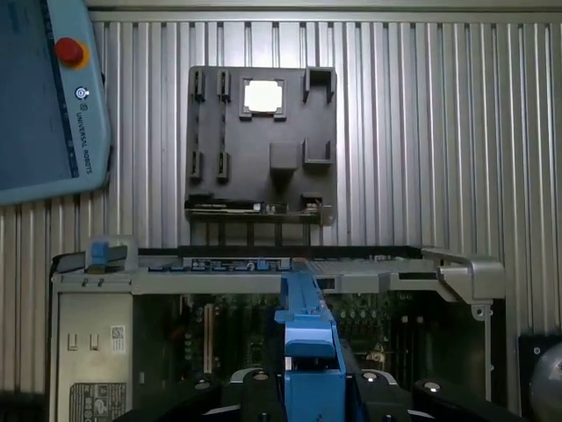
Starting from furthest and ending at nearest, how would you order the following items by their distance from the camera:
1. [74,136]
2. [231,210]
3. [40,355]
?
[40,355] > [74,136] > [231,210]

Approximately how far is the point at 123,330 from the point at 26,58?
38.4 centimetres

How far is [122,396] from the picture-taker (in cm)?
30.9

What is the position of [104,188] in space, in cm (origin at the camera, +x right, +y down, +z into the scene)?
(-24.2, -3.6, 47.2)

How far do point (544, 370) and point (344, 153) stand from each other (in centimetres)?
40.2

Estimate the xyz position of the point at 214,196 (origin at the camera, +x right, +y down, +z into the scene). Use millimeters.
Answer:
(-88, -25, 464)

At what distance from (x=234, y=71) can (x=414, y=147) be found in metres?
0.271

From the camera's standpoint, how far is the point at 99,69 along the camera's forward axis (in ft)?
1.468

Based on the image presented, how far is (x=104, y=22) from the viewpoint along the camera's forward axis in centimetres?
48.3

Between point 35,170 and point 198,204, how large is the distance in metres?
0.234

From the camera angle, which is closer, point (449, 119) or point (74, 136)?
point (74, 136)

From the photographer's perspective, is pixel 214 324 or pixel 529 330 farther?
pixel 529 330

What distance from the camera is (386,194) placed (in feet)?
1.577

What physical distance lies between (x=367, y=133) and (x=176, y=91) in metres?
0.271

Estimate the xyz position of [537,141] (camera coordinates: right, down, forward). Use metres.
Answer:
(0.370, -0.105, 0.492)

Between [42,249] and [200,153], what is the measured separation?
0.850 ft

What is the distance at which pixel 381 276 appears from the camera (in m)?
0.317

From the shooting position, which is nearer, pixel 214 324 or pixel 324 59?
pixel 214 324

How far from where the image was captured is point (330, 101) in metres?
0.475

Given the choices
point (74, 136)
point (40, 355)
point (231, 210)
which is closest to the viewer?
point (231, 210)

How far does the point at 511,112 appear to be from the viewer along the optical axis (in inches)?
19.39

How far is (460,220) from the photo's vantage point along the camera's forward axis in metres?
0.483

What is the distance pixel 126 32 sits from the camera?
0.479 m
